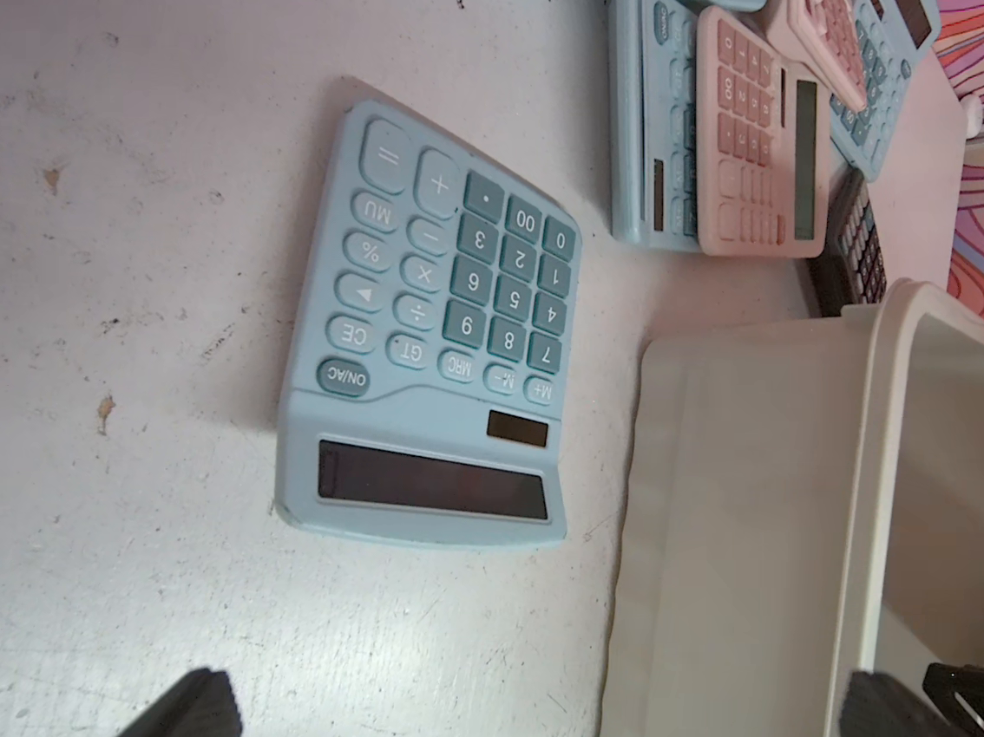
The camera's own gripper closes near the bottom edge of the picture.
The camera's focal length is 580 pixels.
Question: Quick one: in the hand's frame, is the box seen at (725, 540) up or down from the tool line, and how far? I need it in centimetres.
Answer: Move the gripper 9.5 cm down.

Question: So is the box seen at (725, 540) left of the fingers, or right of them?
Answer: It's right for the box seen at (725, 540).

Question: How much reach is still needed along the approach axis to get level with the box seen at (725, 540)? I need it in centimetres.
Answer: Approx. 14.5 cm.

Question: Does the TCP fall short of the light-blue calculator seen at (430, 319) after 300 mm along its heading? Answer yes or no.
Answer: no

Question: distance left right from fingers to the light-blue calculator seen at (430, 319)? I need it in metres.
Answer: About 0.052 m to the left, I think.

